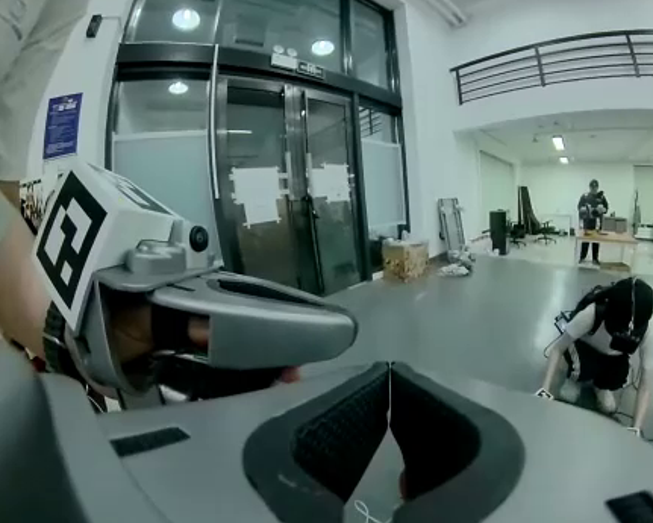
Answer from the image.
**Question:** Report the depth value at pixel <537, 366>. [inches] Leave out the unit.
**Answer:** 41.5

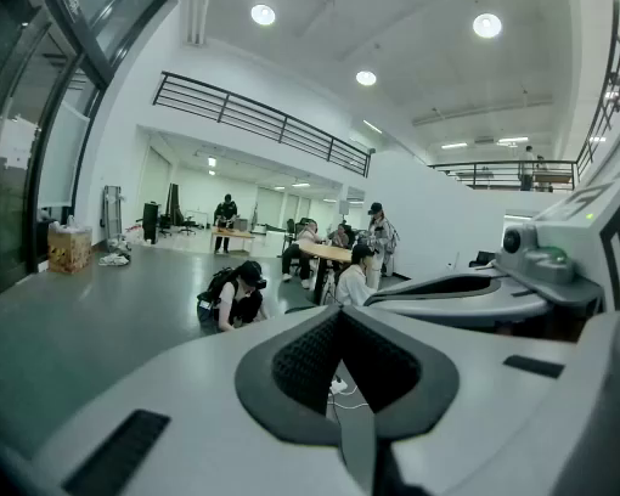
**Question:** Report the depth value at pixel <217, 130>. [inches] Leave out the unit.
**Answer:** 140.7

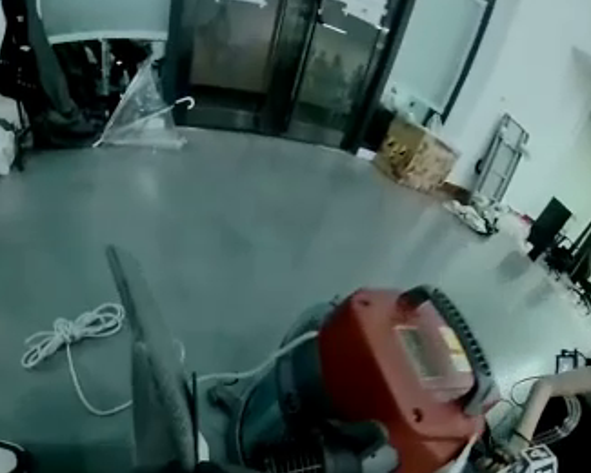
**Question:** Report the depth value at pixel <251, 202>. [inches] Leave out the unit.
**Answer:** 56.5

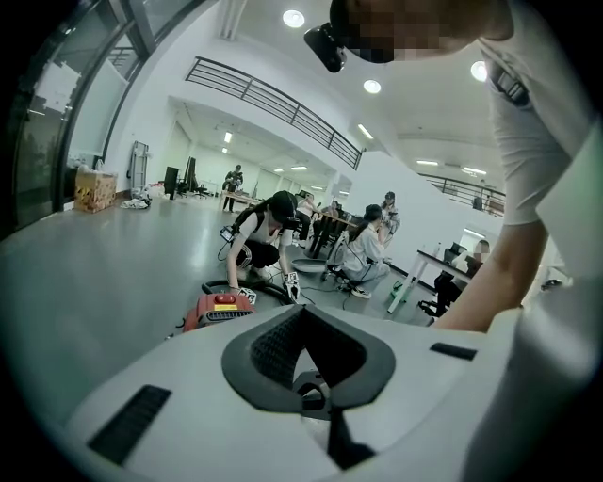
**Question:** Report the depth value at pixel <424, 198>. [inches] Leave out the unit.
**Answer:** 134.5

